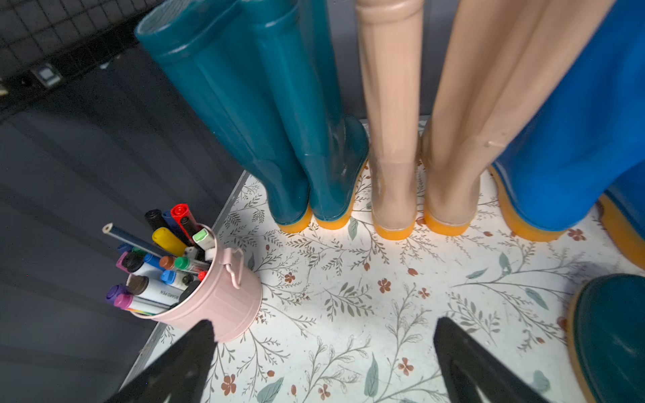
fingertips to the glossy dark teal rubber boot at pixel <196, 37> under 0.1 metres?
No
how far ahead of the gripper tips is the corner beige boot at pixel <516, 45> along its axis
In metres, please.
Roughly 0.103 metres
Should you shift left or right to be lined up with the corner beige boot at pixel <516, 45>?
Right
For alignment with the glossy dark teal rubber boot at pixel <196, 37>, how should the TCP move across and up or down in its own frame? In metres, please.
0.082 metres to the left and 0.111 metres up
